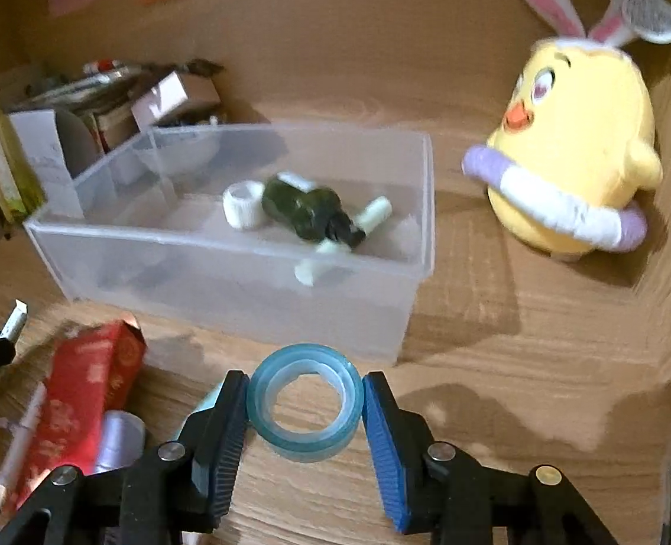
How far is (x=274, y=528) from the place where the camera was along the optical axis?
129mm

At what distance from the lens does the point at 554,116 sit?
0.20 metres

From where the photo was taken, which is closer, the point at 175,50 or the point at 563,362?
the point at 563,362

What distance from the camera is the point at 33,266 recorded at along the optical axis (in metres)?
0.27

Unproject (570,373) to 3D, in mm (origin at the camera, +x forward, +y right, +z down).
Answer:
(186, 147, 59)

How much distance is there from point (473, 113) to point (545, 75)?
0.13 meters

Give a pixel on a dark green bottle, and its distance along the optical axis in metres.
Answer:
(310, 208), 0.250 metres

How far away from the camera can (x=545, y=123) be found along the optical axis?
0.20 m

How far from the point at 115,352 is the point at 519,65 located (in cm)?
40.3

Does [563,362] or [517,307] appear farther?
[517,307]

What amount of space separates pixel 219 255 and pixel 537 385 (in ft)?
0.62

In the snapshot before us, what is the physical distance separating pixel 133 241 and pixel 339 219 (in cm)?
13.2

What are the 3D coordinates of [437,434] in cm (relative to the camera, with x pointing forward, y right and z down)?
(16.4, 5.2, 7.9)

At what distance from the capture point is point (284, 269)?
0.529ft

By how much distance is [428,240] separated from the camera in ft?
0.52

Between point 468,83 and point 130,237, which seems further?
point 468,83

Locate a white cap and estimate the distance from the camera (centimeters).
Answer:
[243, 206], 27.6 centimeters

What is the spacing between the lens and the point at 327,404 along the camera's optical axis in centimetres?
17.9

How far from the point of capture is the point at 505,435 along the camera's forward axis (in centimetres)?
16.1
